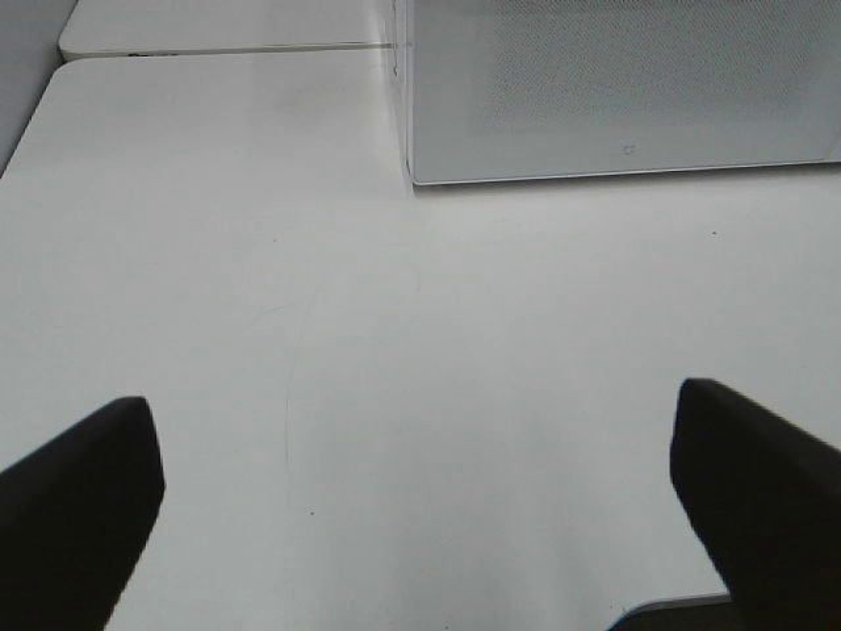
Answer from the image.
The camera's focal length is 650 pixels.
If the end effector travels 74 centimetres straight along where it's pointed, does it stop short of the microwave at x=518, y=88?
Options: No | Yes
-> No
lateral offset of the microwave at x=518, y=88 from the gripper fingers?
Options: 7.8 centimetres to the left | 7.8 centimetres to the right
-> 7.8 centimetres to the right
